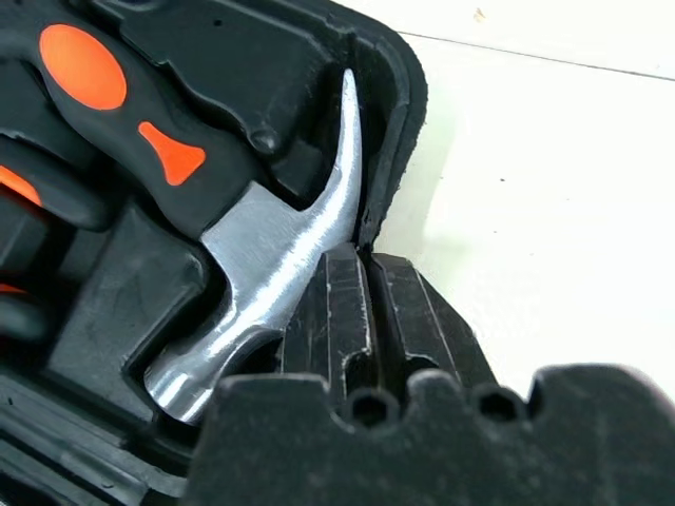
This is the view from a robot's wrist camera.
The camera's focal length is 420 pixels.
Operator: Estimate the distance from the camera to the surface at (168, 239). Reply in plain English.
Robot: It's about 119 mm away.
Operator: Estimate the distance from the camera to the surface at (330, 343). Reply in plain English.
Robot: It's about 64 mm away.
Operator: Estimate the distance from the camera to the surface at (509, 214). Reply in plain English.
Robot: It's about 127 mm away.
